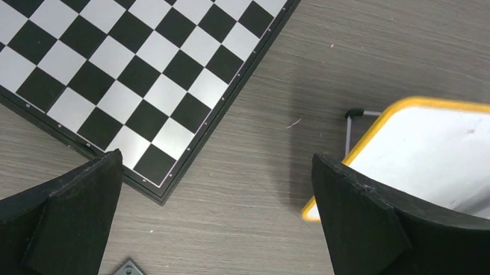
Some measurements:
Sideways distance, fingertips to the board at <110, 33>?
left 0.120 metres
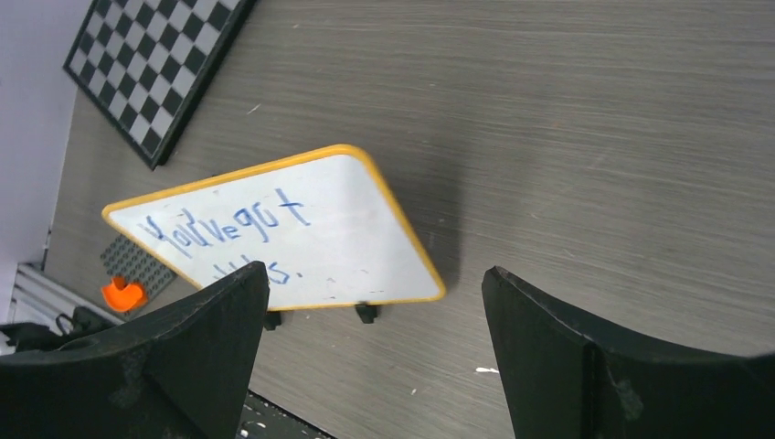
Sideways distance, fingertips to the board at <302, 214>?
left 0.063 metres
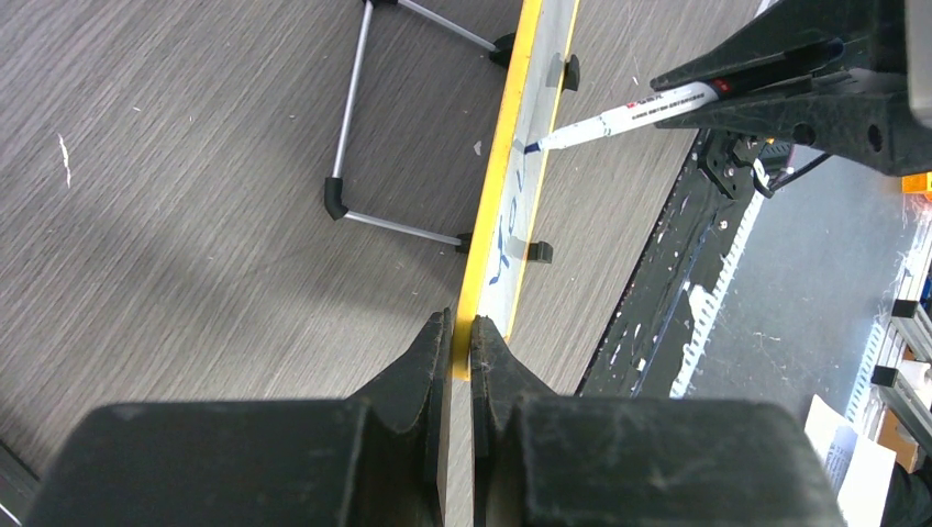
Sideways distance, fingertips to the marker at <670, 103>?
right 0.085 metres
